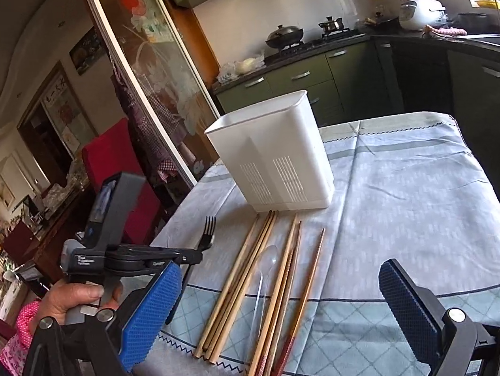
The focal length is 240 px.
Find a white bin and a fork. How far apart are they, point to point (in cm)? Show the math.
White bin: at (269, 145), depth ~ 29.3 cm
Fork: at (205, 242), depth ~ 34.7 cm
Offset across the image ~ 16.2 cm
Depth offset = 34.7 - 29.3 = 5.4 cm
Straight-line distance = sqrt(offset across the image**2 + depth offset**2) = sqrt(16.2**2 + 5.4**2) = 17.1 cm
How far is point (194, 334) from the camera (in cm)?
25.3
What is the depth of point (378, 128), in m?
0.459
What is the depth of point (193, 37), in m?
1.627
